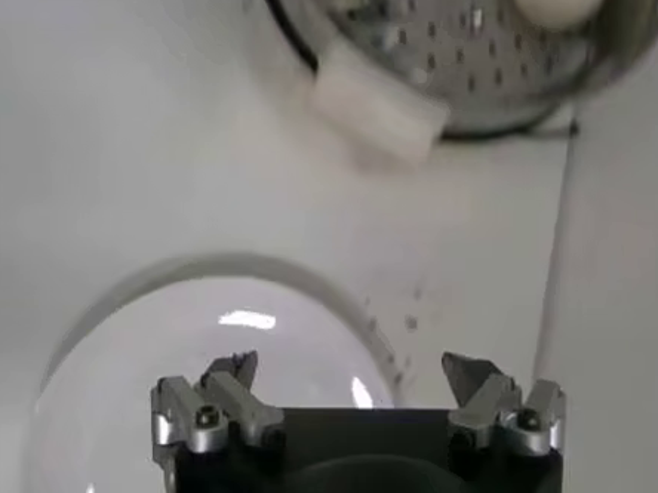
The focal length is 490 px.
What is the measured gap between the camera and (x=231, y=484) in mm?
131

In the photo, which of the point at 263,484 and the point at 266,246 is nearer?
the point at 263,484

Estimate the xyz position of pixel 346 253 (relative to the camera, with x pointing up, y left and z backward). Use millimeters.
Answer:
(-7, -17, -482)

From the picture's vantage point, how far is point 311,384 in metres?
0.452

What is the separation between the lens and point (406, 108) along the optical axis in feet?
0.976

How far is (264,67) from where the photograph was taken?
48.3 centimetres

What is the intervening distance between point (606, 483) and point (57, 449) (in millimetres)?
462

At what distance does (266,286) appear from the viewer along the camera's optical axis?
43.4cm

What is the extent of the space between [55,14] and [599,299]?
22.76 inches

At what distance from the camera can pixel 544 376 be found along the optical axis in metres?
0.514

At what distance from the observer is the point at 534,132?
550mm

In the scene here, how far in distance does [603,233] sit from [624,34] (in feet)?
0.702

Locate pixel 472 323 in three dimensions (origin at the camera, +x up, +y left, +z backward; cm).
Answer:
(-7.9, -14.7, -50.5)

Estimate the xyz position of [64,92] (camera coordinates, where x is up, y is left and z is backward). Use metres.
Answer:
(0.137, 0.235, -0.435)

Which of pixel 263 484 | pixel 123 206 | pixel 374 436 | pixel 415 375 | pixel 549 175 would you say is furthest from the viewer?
pixel 549 175

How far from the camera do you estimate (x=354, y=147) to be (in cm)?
49.6

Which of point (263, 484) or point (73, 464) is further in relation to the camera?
point (73, 464)

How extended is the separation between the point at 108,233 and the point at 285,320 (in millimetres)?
173

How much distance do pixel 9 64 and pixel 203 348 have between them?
301mm

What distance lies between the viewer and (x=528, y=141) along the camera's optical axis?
1.794 feet

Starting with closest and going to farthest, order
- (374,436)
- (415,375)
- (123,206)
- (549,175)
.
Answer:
(374,436)
(123,206)
(415,375)
(549,175)

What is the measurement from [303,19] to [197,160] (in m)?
0.189

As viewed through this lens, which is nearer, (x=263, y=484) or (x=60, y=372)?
(x=263, y=484)
